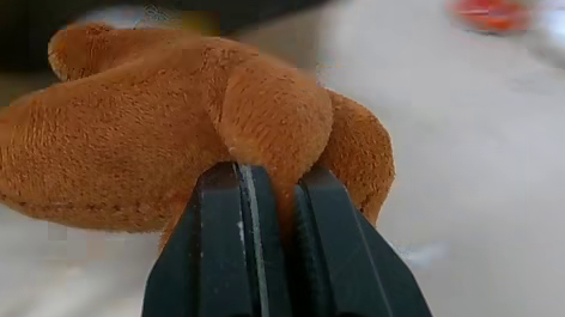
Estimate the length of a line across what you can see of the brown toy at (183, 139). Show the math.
True size ≈ 10.1 cm
Endpoints: (11, 103), (391, 183)
Size in pixels = sqrt((391 - 11)^2 + (183 - 103)^2) = 388 px
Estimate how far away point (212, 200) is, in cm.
7.3
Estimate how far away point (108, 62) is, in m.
0.157
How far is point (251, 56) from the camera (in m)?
0.110
